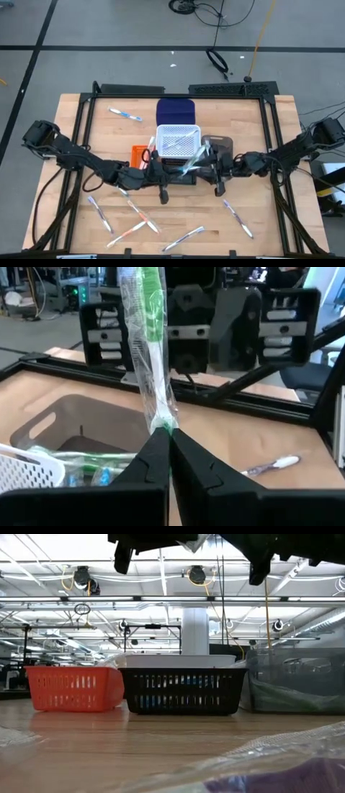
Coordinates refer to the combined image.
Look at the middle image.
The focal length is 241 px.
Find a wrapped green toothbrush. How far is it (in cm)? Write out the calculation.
Location: (148, 340)
Endpoints: (130, 347), (167, 343)
Apparent span = √((167 − 130)² + (347 − 343)²) = 37 px
Physical span ≈ 1.7 cm
Distance from the camera = focal length × physical span ÷ apparent span = 241 × 1.7 ÷ 37 = 11.1 cm
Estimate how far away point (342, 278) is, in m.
4.02
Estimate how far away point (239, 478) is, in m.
0.06
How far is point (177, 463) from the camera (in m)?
0.09
